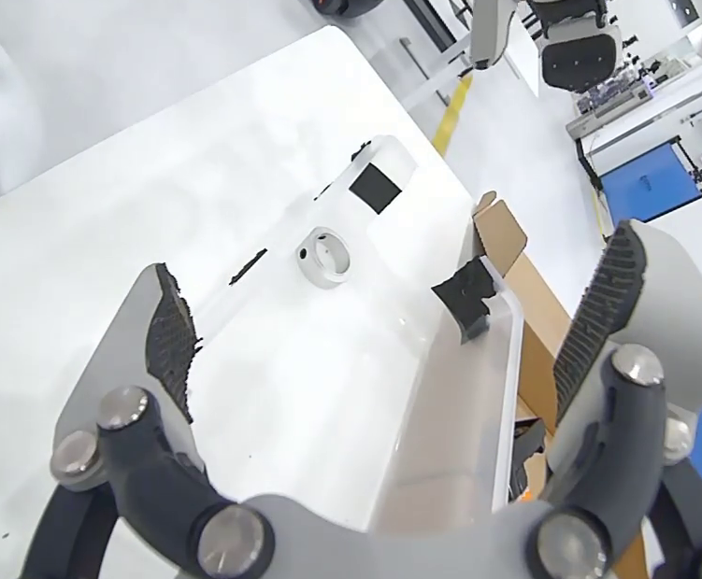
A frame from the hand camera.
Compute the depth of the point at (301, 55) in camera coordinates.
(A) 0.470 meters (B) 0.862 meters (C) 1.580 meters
A
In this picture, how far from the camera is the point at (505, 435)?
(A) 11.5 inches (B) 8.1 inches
A
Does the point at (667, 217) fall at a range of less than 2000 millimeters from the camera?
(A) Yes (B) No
B
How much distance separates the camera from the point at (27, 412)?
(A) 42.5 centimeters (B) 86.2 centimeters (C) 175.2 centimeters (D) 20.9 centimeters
D
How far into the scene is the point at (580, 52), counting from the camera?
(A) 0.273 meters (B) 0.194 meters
A
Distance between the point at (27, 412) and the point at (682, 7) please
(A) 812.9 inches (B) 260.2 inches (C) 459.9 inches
B
